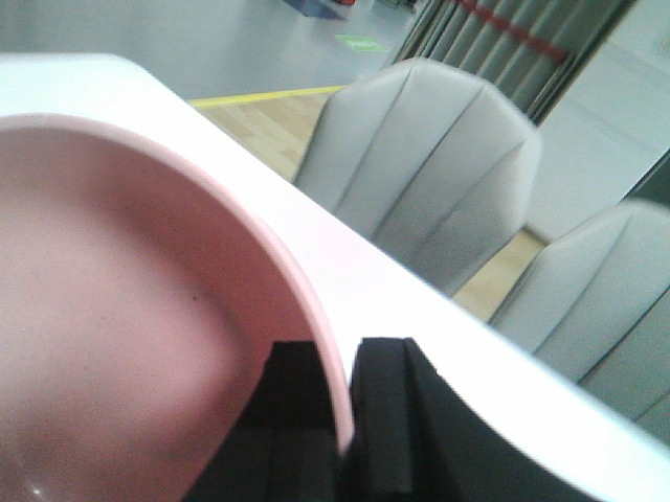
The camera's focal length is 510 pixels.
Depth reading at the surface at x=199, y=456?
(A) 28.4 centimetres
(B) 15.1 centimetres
(B) 15.1 centimetres
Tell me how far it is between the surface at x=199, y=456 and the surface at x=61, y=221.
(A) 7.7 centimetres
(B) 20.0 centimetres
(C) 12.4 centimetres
(A) 7.7 centimetres
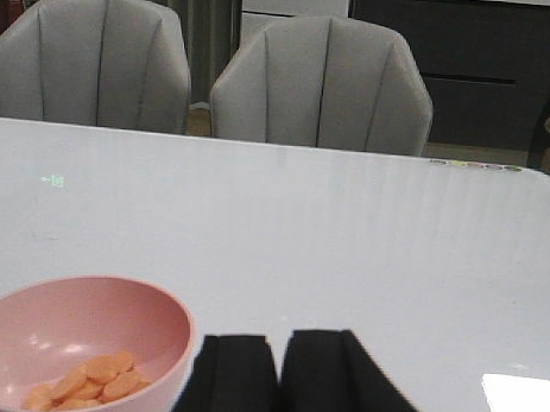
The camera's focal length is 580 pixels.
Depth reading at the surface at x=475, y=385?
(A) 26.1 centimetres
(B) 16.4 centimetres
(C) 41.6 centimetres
(C) 41.6 centimetres
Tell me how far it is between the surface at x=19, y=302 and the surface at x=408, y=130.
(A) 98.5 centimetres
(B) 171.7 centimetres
(A) 98.5 centimetres
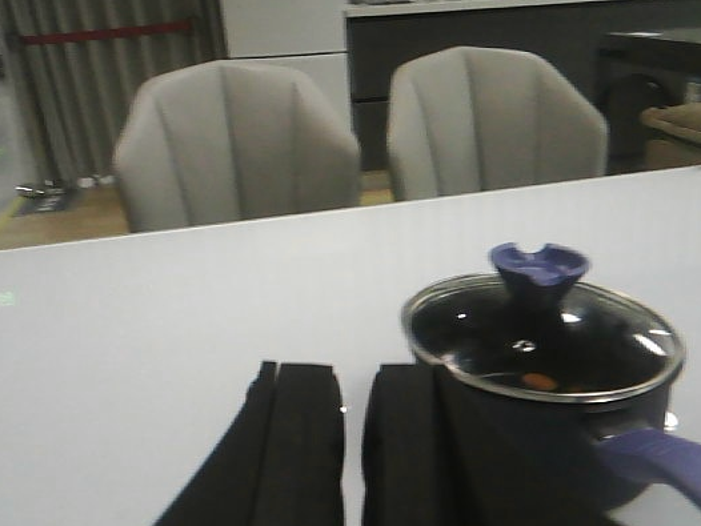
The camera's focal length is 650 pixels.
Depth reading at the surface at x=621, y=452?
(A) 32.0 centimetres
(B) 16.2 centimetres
(A) 32.0 centimetres
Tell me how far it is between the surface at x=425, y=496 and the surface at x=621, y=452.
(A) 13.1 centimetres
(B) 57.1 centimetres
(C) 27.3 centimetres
(C) 27.3 centimetres
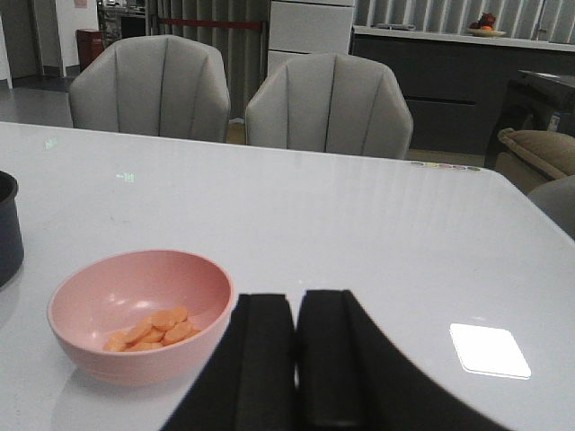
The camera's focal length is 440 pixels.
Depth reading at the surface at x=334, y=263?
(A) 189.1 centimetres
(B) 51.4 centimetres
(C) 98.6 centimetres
(B) 51.4 centimetres
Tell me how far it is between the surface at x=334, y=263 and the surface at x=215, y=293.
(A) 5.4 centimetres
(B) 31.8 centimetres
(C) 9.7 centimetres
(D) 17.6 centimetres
(D) 17.6 centimetres
